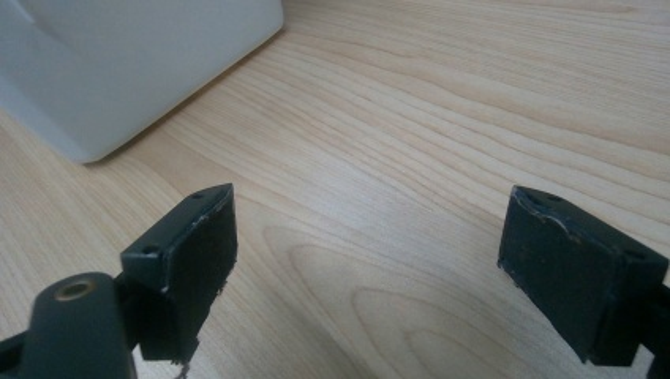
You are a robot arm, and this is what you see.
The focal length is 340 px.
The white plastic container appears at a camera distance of 15.0 cm.
